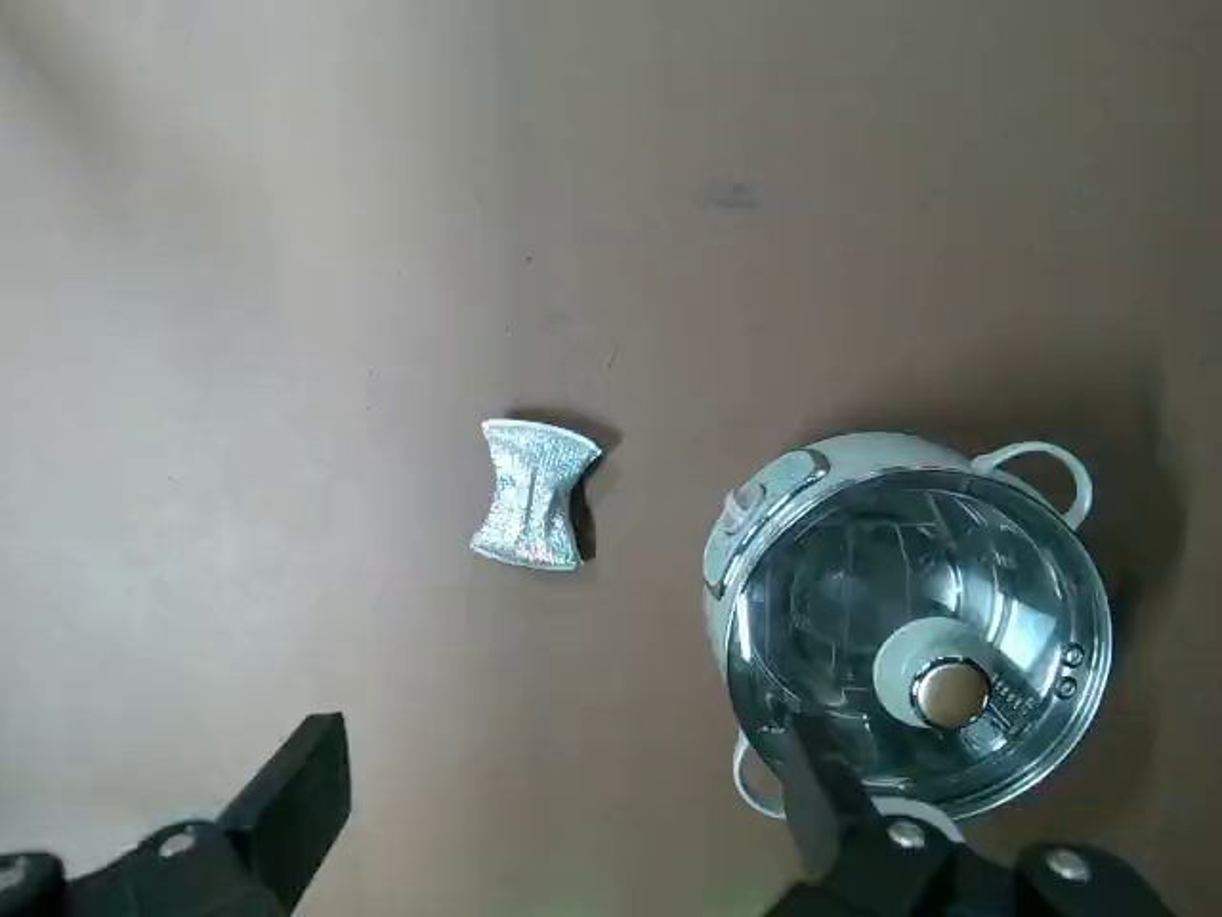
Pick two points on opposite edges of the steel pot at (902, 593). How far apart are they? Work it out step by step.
Real size: about 24.5 cm
Edges: (906, 436), (906, 797)
Size in pixels = 797 - 436 = 361 px
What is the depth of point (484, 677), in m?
0.630
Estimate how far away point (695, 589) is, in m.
0.606
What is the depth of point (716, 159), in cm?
54.8
